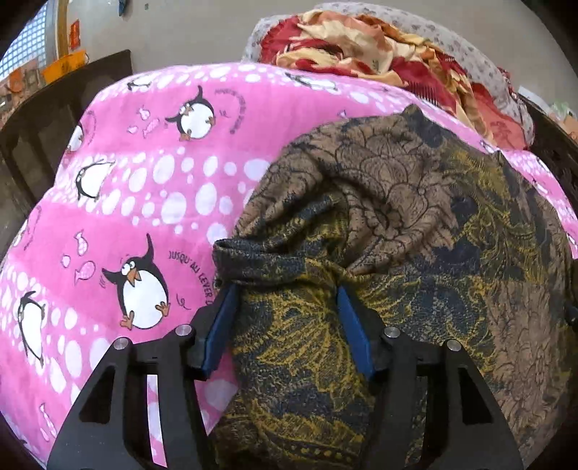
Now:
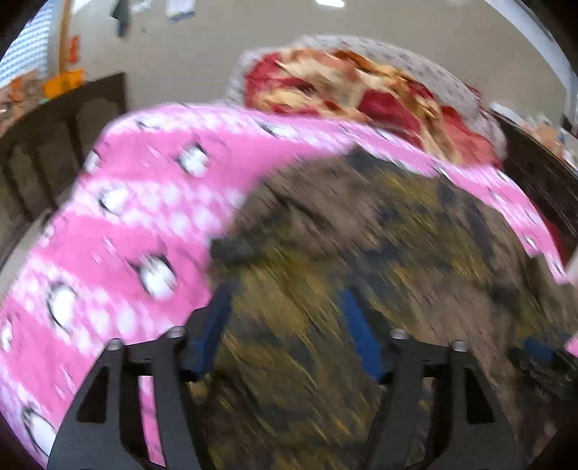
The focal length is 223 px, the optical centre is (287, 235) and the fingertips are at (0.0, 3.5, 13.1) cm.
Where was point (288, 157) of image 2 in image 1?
[327, 113]
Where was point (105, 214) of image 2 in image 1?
[81, 199]
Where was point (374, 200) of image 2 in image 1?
[444, 178]
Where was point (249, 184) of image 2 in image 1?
[271, 147]
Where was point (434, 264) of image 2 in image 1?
[508, 270]
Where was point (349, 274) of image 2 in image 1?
[416, 284]
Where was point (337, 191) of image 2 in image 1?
[400, 161]
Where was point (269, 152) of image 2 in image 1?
[299, 104]
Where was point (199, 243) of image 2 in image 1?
[198, 234]
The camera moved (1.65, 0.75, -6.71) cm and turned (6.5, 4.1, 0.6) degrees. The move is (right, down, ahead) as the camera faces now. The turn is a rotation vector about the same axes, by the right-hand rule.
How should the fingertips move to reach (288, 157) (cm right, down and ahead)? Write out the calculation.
Same point in image 1: (327, 113)
Lens distortion: too large to triangulate
Estimated depth: about 22.0 cm
Right of the camera: about 0.1 cm
Down from the camera: about -8.0 cm
From the fingertips = (right, down, depth) - fingertips = (0.1, -8.0, 22.0) - (0.0, 3.5, 13.1) = (0.1, -11.5, 8.9) cm
Is that point where the fingertips would close? no
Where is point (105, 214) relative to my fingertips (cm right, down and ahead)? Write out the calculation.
Same point in image 1: (81, 199)
Lens distortion: too large to triangulate
Estimated depth: about 17.9 cm
Right of the camera: about -19.5 cm
Down from the camera: about -2.2 cm
From the fingertips = (right, down, depth) - fingertips = (-19.5, -2.2, 17.9) - (0.0, 3.5, 13.1) = (-19.5, -5.7, 4.8) cm
Is that point where the fingertips would close? no
